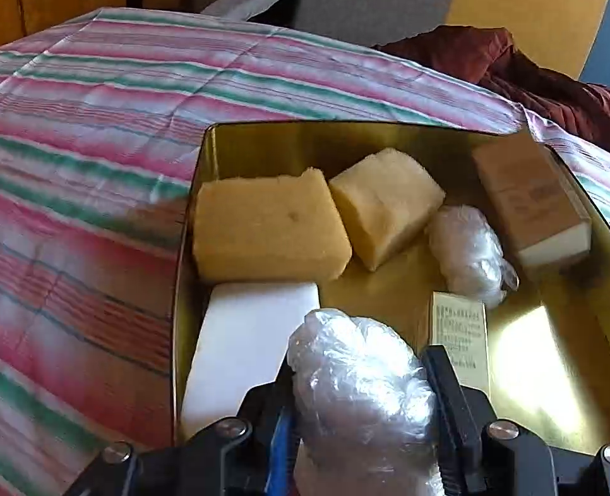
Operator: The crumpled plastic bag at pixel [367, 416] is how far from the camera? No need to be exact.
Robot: 0.08 m
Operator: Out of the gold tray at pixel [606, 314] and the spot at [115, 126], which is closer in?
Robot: the gold tray at pixel [606, 314]
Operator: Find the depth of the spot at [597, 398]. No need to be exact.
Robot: 0.19 m
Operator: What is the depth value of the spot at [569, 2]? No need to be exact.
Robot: 0.64 m
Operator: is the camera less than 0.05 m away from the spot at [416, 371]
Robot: no
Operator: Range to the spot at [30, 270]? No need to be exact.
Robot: 0.22 m
